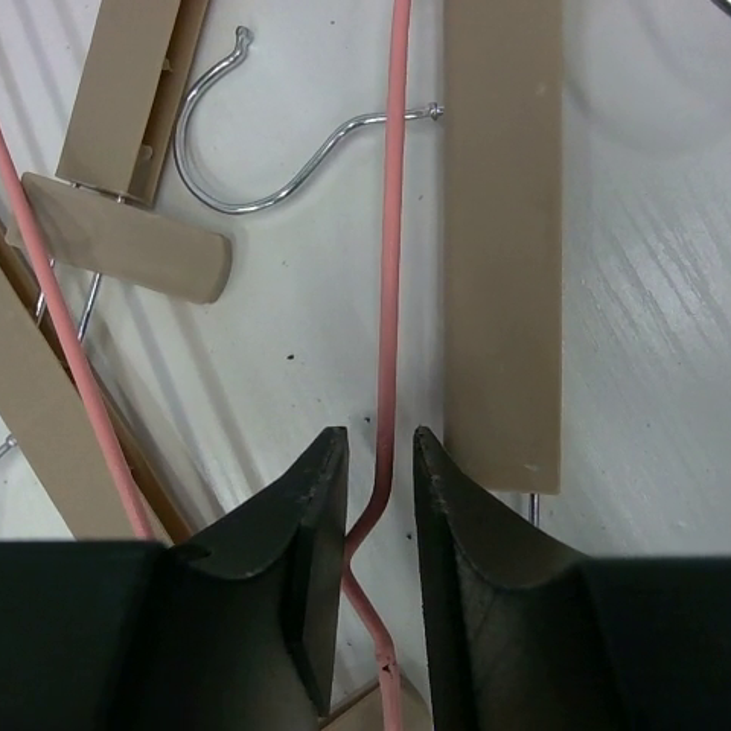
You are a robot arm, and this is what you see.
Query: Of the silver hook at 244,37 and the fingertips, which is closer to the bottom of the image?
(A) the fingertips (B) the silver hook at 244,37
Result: A
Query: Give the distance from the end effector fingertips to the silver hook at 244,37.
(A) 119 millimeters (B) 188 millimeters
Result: A
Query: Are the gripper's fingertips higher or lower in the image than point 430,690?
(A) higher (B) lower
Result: A
